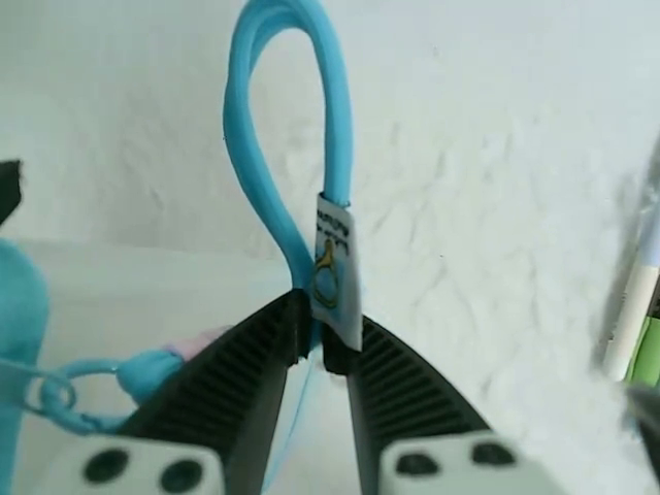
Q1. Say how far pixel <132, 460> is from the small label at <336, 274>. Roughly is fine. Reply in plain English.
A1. distance from pixel <132, 460> to the small label at <336, 274> is roughly 6 cm

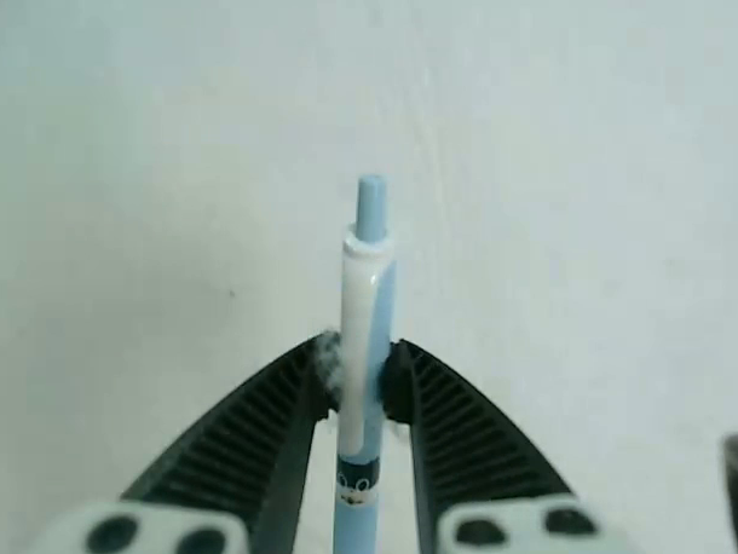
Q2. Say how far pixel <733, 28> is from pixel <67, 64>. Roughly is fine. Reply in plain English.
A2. distance from pixel <733, 28> to pixel <67, 64> is roughly 33 cm

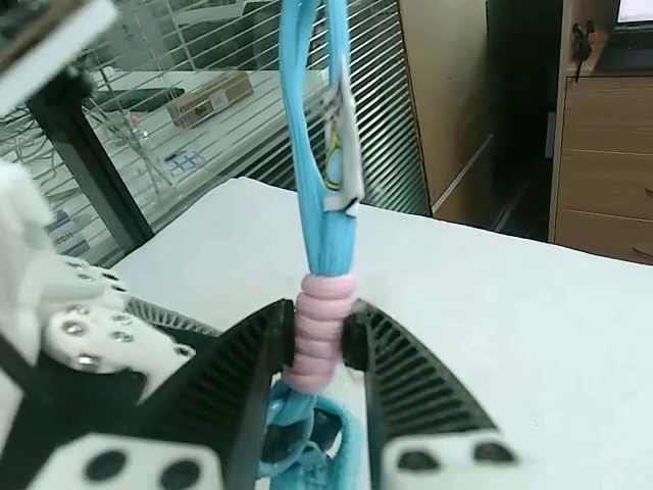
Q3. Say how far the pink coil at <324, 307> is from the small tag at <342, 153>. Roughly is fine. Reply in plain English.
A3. distance from the pink coil at <324, 307> to the small tag at <342, 153> is roughly 4 cm

